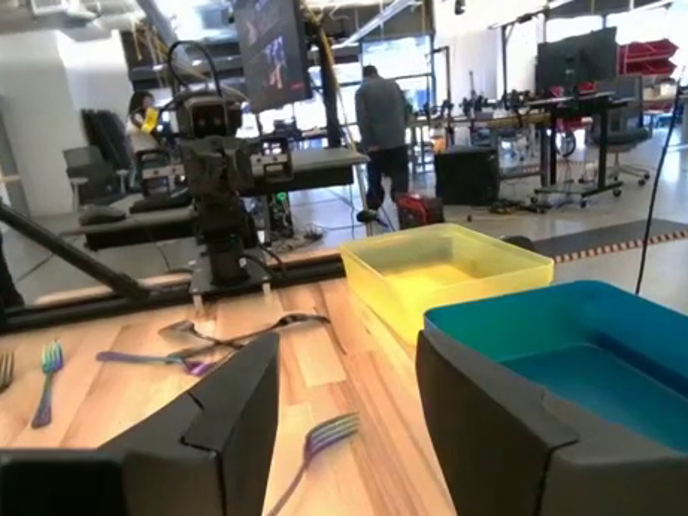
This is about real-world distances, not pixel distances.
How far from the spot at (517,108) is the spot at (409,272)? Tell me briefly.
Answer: Around 4.162 metres, point to point.
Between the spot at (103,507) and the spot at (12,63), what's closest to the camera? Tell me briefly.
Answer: Should be the spot at (103,507).
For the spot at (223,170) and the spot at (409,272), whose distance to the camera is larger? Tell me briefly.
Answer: Probably the spot at (409,272).
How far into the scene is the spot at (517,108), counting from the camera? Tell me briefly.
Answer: I'd estimate 4.437 metres.
